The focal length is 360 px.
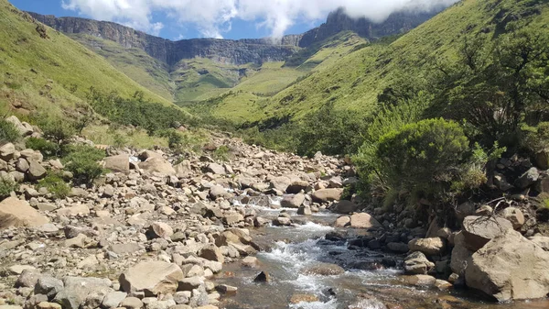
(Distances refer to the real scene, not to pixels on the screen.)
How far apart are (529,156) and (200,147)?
1427 inches

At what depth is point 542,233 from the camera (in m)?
13.6

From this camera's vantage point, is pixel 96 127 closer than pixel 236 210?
No

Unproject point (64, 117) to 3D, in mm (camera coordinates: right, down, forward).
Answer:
(-21507, -3748, 37156)

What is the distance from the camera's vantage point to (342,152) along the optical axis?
53.2m

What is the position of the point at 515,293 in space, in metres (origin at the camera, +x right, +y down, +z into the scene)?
(7.47, 4.31, 11.23)

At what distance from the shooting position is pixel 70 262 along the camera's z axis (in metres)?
12.7

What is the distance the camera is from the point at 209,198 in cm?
2642

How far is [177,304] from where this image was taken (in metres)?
10.2

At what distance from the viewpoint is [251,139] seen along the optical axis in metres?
67.9

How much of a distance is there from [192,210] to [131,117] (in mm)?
35837

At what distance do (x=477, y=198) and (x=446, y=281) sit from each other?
16.2 ft

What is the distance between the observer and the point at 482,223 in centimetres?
1351

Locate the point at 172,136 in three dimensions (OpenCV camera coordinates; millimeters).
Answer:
(-12945, -2322, 46031)

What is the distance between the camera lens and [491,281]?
11414mm

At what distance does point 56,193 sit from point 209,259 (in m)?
10.4

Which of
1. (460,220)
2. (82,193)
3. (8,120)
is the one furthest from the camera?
(8,120)

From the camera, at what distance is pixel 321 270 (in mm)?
14547

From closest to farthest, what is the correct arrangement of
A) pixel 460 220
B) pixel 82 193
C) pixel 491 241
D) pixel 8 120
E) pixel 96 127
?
pixel 491 241, pixel 460 220, pixel 82 193, pixel 8 120, pixel 96 127

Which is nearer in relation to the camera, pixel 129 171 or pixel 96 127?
pixel 129 171

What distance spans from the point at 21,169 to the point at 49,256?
929 cm

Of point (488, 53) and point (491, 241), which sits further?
point (488, 53)

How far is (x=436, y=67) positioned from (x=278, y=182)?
17.2m
